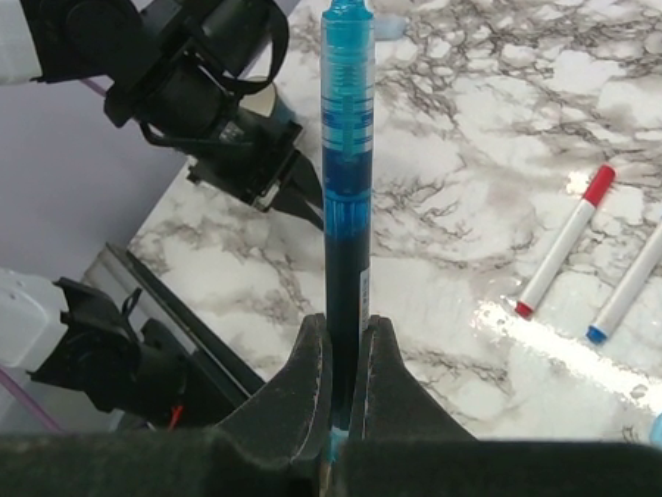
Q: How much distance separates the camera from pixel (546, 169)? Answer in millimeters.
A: 435 mm
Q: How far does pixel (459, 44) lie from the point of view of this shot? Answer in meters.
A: 0.559 m
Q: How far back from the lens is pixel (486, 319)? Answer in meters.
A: 0.410 m
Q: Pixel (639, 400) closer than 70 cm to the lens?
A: yep
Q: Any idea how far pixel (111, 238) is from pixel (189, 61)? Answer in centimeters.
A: 44.9 cm
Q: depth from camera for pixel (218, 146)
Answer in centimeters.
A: 45.2 cm
